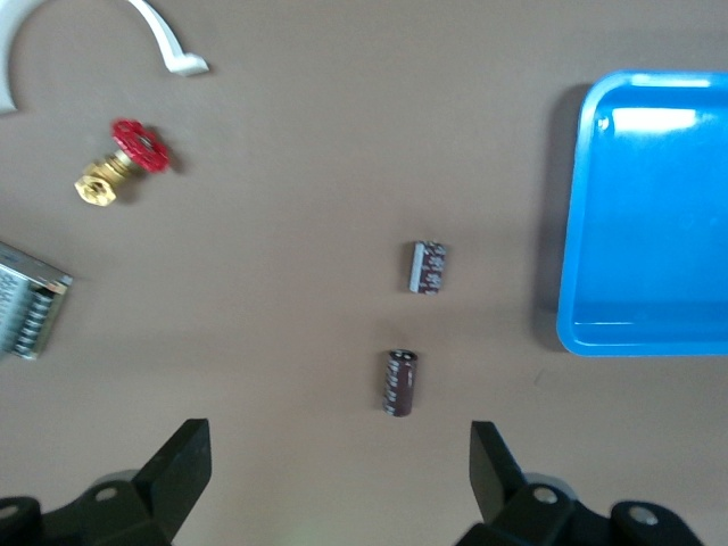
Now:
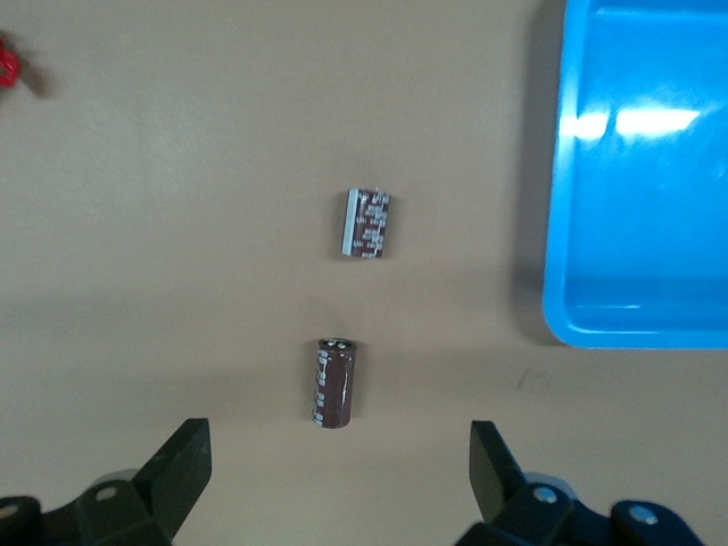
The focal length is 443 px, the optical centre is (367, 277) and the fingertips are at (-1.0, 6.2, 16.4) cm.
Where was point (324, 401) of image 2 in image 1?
[395, 397]
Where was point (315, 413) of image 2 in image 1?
[387, 405]
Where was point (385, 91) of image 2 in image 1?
[441, 166]
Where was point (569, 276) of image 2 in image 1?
[577, 301]
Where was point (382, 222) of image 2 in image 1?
[441, 268]
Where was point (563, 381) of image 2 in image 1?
[569, 378]
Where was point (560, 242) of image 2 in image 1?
[571, 275]
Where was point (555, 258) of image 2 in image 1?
[567, 287]
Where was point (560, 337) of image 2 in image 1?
[568, 348]
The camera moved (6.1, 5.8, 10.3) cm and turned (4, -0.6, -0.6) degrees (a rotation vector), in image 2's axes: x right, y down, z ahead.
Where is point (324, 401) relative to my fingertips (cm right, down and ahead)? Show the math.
In image 1: (395, 397)
Lens distortion: small
Without the rotation = (395, 397) rotated by (-4, 0.6, 0.6) degrees = (399, 431)
Shift in x = 399 - 324 = 75 px
Pixels from centre = 399 - 367 = 32 px
Depth = (focal length * move right - pixels from centre * move ahead) / shift = (443 * 6.1 - 32 * 10.3) / 75 = (2702.3 - 329.6) / 75 = 2372.7 / 75 = 31.6 cm
Right of the camera = (x - centre x) * depth / focal length = (324 - 367) * 31.6 / 443 = -3.1 cm
Down from the camera = (y - centre y) * depth / focal length = (401 - 277) * 31.6 / 443 = 8.8 cm
From the fingertips = (right, down, depth) - fingertips = (-3.1, 8.8, 31.6) - (-1.0, 6.2, 16.4) = (-2.1, 2.6, 15.2) cm
Between the fingers? no
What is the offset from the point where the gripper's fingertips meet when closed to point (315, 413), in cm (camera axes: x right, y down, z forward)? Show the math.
In image 1: (387, 405)
Lens distortion: small
Without the rotation = (387, 405) rotated by (-4, 0.6, 0.6) degrees = (391, 440)
Shift in x = 391 - 315 = 76 px
Pixels from centre = 391 - 367 = 24 px
Depth = (focal length * move right - pixels from centre * move ahead) / shift = (443 * 6.1 - 24 * 10.3) / 76 = (2702.3 - 247.2) / 76 = 2455.1 / 76 = 32.3 cm
Right of the camera = (x - centre x) * depth / focal length = (315 - 367) * 32.3 / 443 = -3.8 cm
Down from the camera = (y - centre y) * depth / focal length = (413 - 277) * 32.3 / 443 = 9.9 cm
From the fingertips = (right, down, depth) - fingertips = (-3.8, 9.9, 32.3) - (-1.0, 6.2, 16.4) = (-2.8, 3.7, 15.9) cm
Between the fingers? no
